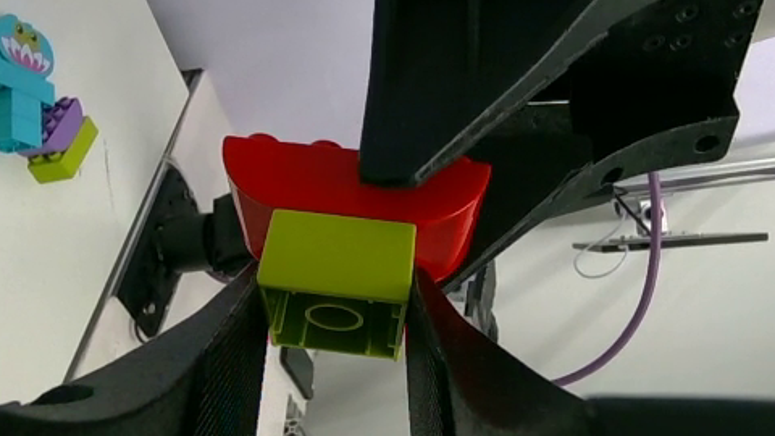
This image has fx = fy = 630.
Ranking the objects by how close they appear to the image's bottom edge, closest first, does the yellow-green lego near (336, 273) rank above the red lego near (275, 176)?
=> Yes.
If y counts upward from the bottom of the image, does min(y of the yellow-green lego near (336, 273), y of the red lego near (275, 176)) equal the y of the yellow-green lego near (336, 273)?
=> Yes.
